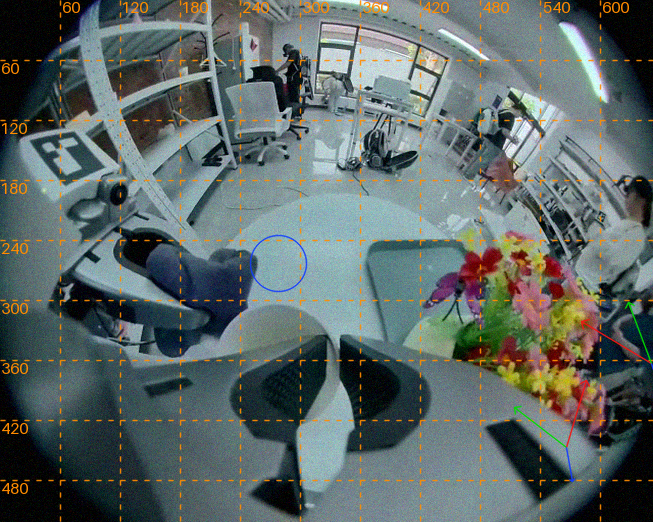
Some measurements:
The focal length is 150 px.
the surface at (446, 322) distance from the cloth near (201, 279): 20.6 cm
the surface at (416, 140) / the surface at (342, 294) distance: 393.5 cm
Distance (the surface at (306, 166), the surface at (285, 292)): 164.0 cm
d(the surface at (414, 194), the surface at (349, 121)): 238.7 cm
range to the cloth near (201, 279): 7.9 cm
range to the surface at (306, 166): 147.9 cm
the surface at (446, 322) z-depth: 12.7 cm
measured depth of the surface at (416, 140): 258.5 cm
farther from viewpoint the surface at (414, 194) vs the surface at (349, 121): the surface at (349, 121)
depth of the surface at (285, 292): 19.8 cm
